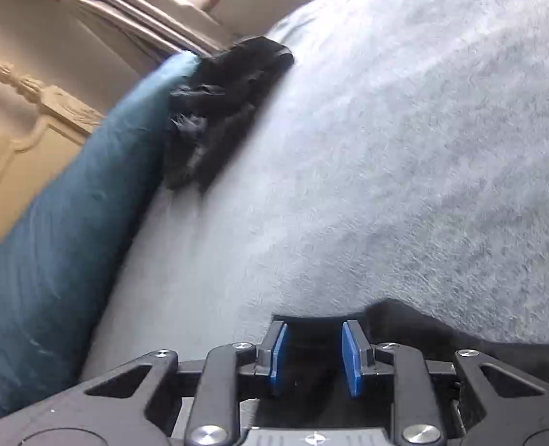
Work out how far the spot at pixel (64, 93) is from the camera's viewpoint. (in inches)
~44.0 in
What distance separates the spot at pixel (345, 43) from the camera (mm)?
~346 mm
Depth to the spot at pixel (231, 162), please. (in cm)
~42.0 cm
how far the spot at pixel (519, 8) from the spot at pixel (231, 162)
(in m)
~0.333 m
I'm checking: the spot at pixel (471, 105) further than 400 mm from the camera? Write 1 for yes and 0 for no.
0
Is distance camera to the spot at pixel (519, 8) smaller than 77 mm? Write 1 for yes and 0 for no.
0
